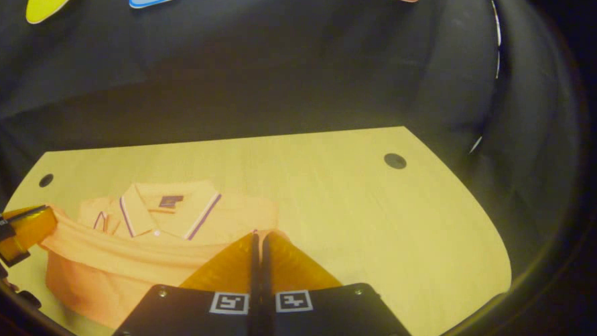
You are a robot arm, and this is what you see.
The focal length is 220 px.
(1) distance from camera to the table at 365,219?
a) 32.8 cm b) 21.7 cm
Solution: a
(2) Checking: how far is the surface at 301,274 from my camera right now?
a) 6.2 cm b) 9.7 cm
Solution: b
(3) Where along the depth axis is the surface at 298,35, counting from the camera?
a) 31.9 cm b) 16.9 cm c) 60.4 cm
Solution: a
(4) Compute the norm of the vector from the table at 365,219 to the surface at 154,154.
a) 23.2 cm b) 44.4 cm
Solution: b
